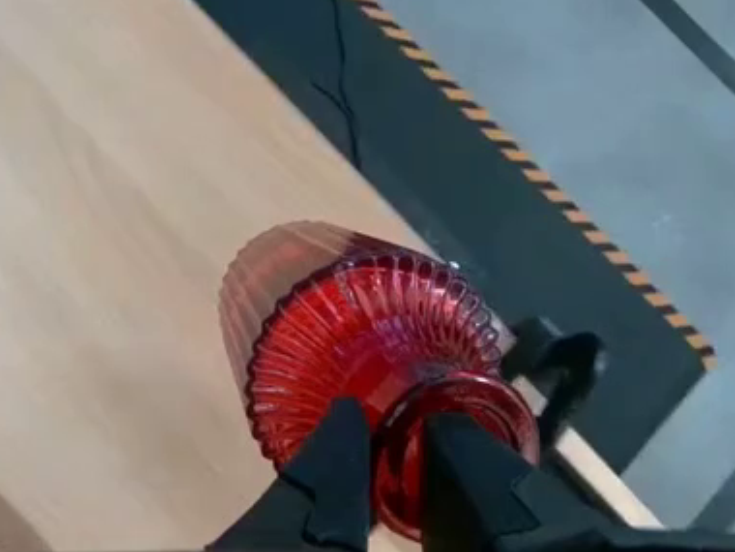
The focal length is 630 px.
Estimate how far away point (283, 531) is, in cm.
6.2
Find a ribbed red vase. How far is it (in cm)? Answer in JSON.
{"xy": [356, 318], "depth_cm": 12.4}
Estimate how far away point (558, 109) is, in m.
1.448
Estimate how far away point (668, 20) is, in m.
1.534
